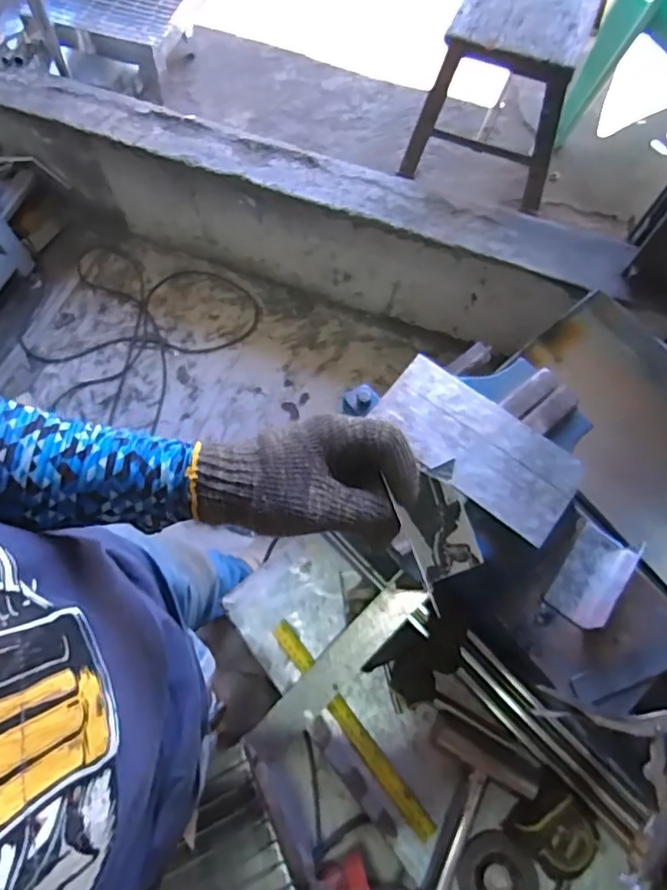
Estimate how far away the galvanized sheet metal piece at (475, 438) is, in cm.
59.6
